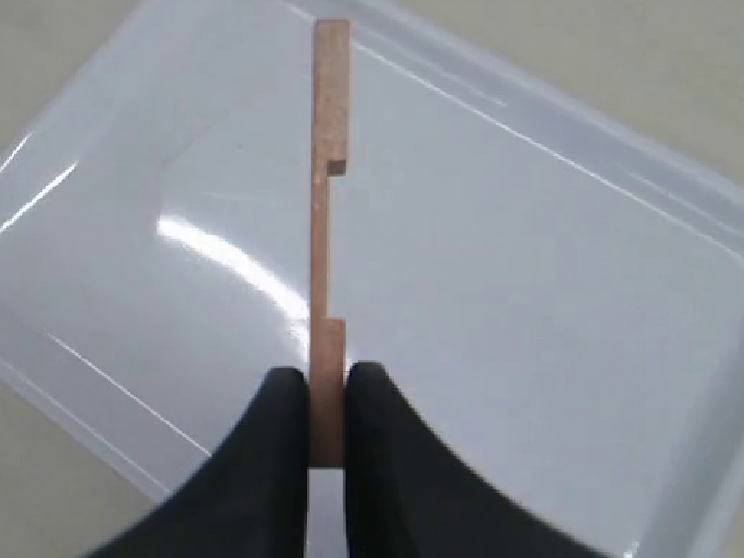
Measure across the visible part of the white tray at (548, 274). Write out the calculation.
Actual size ≈ 26.8 cm
Edge pixels: (32, 122), (739, 497)
Size in the image = √((739 - 32)² + (497 - 122)²) = 800 px
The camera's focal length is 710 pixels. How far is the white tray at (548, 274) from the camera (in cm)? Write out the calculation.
Distance = focal length × actual size / size in the image = 710 × 26.8 / 800 = 23.8 cm
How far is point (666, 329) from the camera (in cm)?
23.7
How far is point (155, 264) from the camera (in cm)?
24.8
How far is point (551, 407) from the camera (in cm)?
22.9
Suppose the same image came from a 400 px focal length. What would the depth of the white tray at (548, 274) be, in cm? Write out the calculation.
Distance = focal length × actual size / size in the image = 400 × 26.8 / 800 = 13.4 cm
